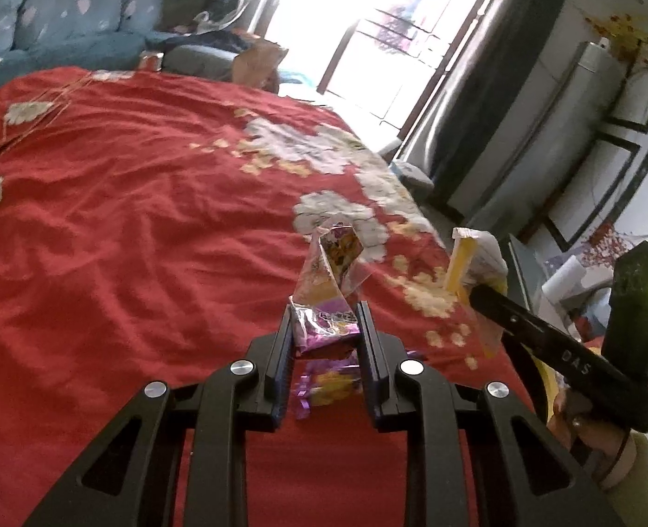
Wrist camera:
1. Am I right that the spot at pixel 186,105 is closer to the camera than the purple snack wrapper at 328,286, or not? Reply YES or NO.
NO
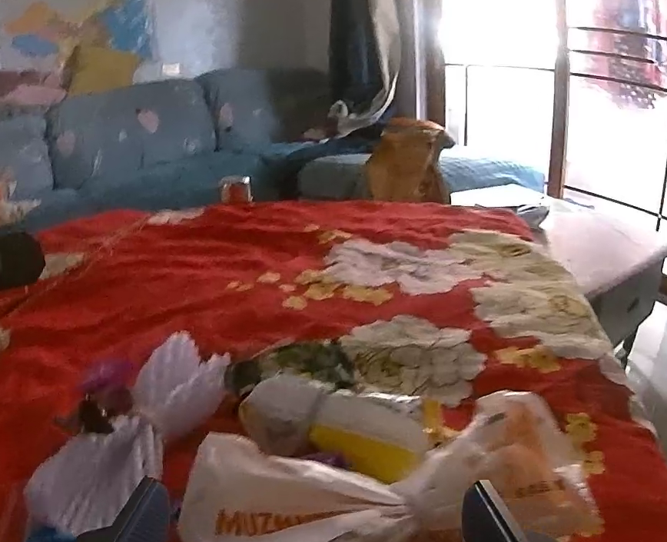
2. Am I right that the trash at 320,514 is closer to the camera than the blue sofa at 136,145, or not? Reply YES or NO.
YES
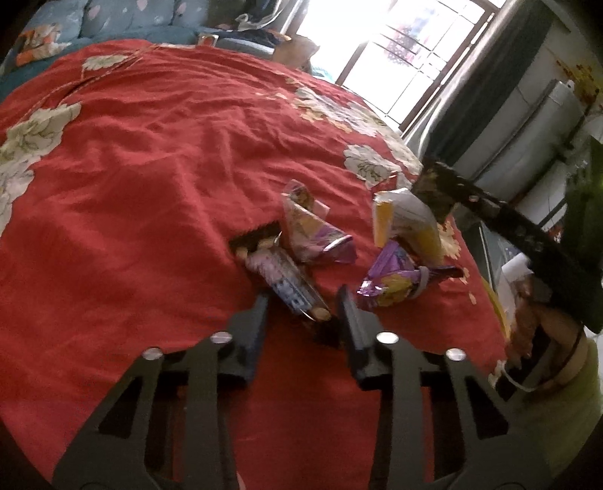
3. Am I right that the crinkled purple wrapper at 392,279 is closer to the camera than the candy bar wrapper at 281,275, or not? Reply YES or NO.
NO
